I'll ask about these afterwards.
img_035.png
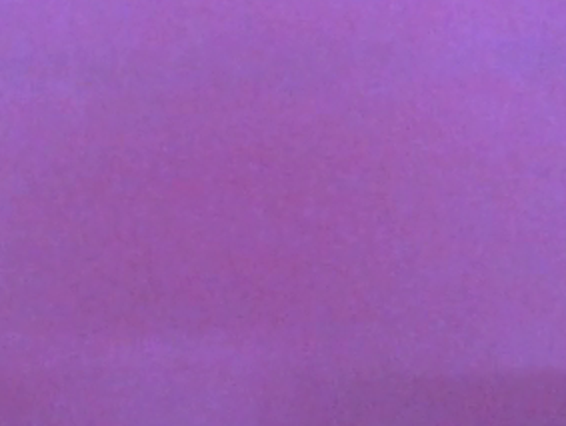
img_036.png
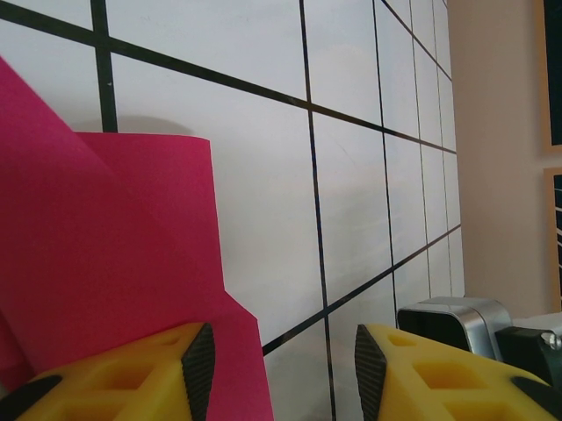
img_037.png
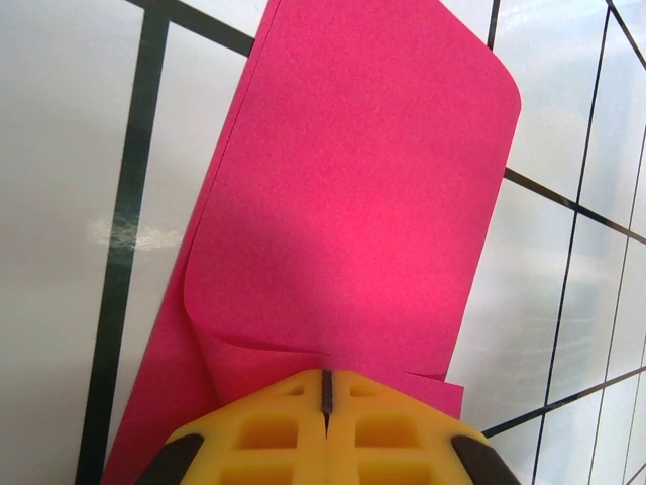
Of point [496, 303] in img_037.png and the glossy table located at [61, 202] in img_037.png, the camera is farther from point [496, 303] in img_037.png.
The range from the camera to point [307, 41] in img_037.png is 8.3 centimetres.
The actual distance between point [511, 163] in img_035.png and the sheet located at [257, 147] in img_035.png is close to 2.8 centimetres.
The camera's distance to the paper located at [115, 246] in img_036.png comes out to 7.7 centimetres.
